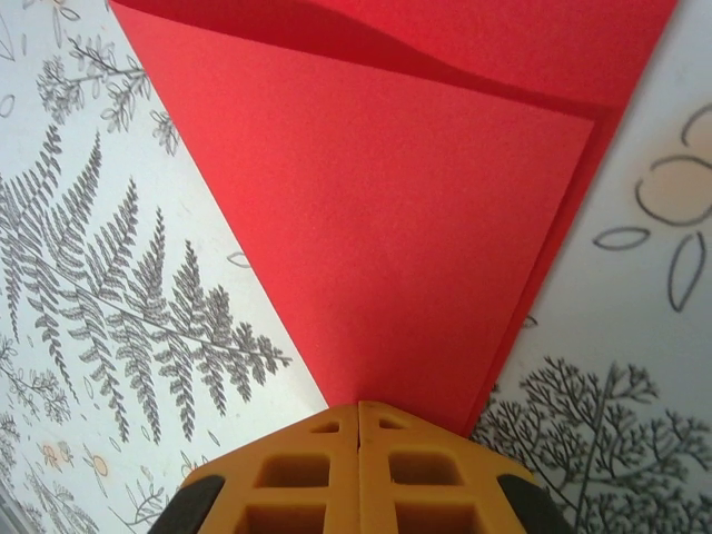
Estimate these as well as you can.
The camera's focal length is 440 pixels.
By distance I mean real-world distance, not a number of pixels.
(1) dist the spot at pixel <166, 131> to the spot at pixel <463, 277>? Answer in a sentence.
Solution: The direct distance between the spot at pixel <166, 131> and the spot at pixel <463, 277> works out to 8.1 centimeters.
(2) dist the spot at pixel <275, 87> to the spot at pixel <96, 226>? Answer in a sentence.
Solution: The direct distance between the spot at pixel <275, 87> and the spot at pixel <96, 226> works out to 8.3 centimeters.
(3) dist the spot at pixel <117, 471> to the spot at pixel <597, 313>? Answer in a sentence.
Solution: The direct distance between the spot at pixel <117, 471> and the spot at pixel <597, 313> works out to 17.0 centimeters.
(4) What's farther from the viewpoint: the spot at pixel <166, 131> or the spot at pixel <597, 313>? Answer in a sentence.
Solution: Comparing the spot at pixel <597, 313> and the spot at pixel <166, 131>, the more distant object is the spot at pixel <166, 131>.
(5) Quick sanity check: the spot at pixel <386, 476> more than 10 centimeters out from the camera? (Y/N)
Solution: N
